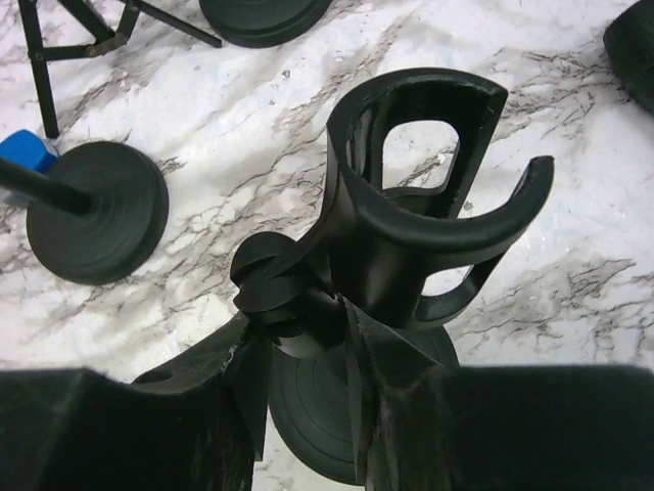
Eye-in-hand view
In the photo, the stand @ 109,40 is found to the left of the gripper.
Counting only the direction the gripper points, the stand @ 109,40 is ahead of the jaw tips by 9.7 in.
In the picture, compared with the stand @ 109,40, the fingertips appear lower.
